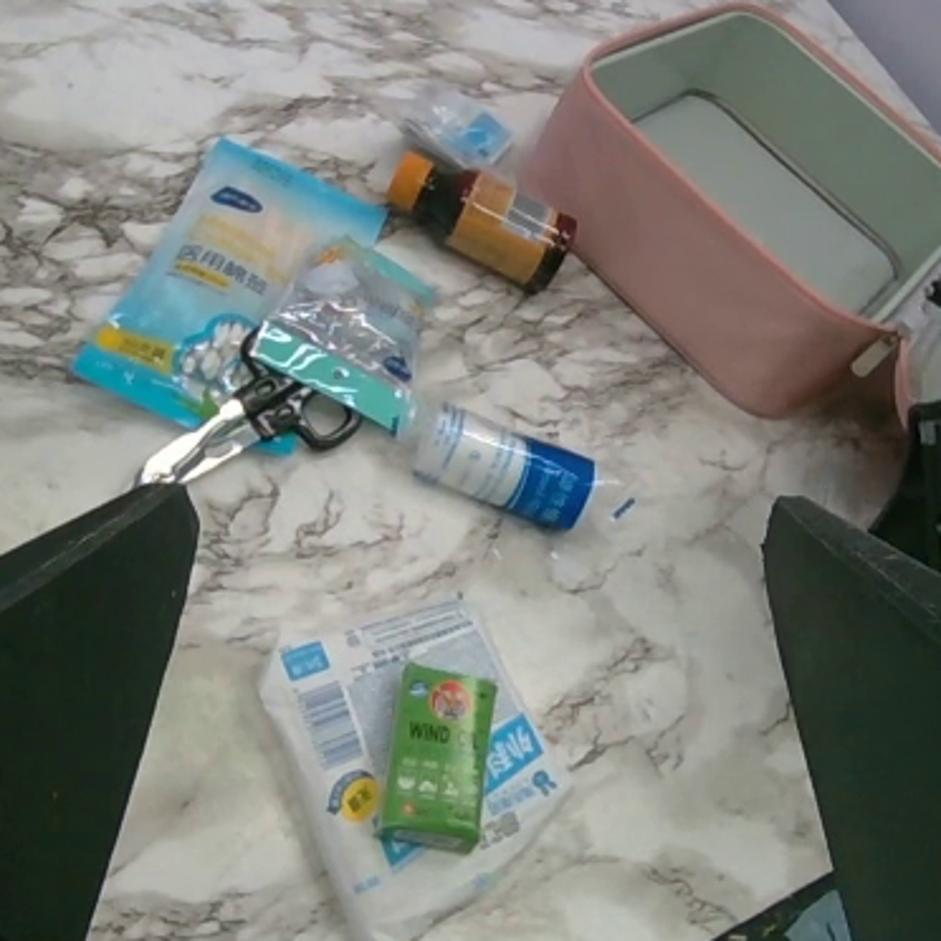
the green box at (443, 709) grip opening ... 33 millimetres.
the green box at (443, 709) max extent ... 58 millimetres.
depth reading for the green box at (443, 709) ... 353 millimetres.
